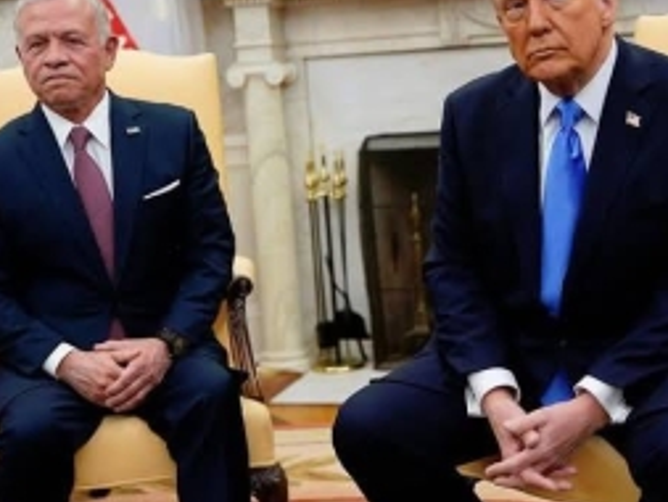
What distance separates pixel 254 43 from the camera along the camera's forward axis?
5.12 meters

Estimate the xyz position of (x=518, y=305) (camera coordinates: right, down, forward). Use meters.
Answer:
(0.33, 0.10, 2.53)

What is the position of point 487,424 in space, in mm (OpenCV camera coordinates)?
(265, 300, 2484)

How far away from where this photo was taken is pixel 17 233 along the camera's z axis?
2913 mm

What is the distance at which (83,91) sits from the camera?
2.93m

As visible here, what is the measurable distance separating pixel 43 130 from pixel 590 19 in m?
1.16

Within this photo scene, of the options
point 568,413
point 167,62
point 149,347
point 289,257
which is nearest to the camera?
point 568,413

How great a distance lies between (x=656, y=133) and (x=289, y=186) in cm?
286

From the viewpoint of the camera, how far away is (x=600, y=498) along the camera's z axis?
2.37 m

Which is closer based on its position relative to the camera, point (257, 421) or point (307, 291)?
point (257, 421)

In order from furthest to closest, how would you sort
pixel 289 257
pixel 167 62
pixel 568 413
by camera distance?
pixel 289 257, pixel 167 62, pixel 568 413

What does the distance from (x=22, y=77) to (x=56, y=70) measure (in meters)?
0.51

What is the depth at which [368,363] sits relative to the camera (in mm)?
5267

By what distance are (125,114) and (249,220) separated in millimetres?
2328

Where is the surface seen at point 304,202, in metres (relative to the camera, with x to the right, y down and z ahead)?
(-0.11, -0.18, 5.32)

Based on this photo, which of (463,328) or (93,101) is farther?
(93,101)

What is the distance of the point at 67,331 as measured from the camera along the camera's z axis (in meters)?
2.89

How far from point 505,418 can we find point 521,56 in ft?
2.05

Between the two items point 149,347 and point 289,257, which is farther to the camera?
point 289,257

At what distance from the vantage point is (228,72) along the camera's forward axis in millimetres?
5183

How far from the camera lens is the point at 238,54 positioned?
5.15 metres

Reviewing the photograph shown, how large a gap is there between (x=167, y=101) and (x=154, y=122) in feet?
1.16

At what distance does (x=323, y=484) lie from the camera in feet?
12.6
